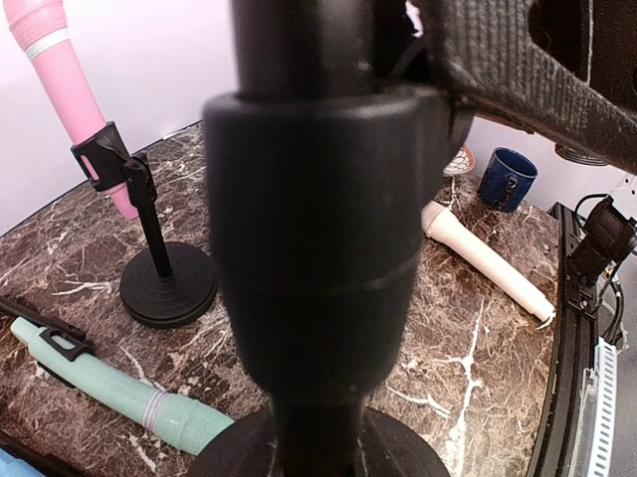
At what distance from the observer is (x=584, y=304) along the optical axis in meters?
0.385

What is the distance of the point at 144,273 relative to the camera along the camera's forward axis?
13.39 inches

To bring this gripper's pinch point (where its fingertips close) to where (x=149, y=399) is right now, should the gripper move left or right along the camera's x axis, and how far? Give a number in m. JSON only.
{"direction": "left", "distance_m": 0.129}

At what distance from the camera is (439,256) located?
0.440 meters

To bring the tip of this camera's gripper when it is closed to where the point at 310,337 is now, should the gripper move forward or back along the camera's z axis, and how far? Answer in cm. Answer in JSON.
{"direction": "back", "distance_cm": 5.4}

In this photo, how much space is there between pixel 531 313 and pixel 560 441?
0.173 meters

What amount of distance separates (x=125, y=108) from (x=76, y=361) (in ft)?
1.457

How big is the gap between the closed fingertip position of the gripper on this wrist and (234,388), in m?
0.222

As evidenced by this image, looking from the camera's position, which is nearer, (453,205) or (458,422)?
(458,422)

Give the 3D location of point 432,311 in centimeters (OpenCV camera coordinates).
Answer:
(14.2, 8.4, 37.4)

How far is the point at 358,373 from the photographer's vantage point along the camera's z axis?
0.042 m

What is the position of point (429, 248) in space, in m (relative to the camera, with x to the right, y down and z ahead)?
(0.163, 0.013, 0.450)

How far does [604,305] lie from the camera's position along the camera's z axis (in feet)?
1.319

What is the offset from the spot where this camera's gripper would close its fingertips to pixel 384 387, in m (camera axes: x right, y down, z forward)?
(0.069, 0.088, 0.211)

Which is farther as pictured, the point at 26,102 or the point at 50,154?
the point at 50,154

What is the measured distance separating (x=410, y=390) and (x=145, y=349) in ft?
0.864

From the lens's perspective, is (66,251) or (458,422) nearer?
(458,422)

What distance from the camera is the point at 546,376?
318mm

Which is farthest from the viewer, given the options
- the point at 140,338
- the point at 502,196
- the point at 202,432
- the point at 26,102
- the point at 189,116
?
the point at 189,116

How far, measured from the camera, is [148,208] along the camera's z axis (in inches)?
10.37

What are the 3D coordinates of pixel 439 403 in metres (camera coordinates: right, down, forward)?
(0.127, 0.162, 0.293)

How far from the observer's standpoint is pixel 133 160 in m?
0.233

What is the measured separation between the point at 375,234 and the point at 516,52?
3.3 centimetres

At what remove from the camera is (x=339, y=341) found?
0.127 feet

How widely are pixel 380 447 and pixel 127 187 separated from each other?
0.831 feet

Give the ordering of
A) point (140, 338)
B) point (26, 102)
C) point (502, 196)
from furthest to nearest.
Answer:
1. point (502, 196)
2. point (26, 102)
3. point (140, 338)

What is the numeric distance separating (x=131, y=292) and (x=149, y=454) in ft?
0.547
